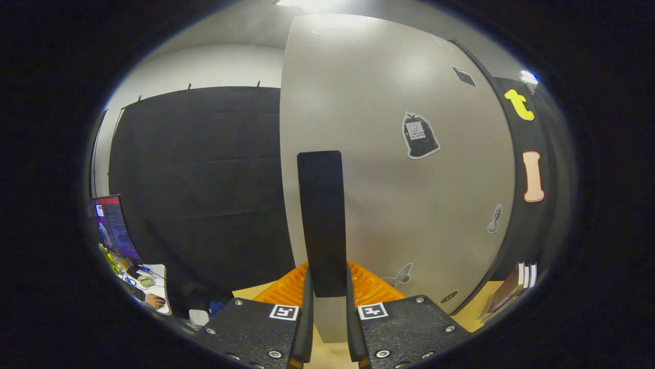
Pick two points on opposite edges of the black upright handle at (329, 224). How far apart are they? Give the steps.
Physical size ≈ 3.0 cm
Opposite edges: (303, 226), (345, 223)
Apparent size = sqrt((345 - 303)^2 + (226 - 223)^2) = 42 px
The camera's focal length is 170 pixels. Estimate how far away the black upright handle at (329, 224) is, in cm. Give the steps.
Depth = focal length * physical size / apparent size = 170 * 3.0 / 42 = 12.1 cm
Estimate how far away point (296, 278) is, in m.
0.11
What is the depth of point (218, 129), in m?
0.76
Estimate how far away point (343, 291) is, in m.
0.12
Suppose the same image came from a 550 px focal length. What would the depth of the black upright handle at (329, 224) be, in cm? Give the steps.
Depth = focal length * physical size / apparent size = 550 * 3.0 / 42 = 39.3 cm
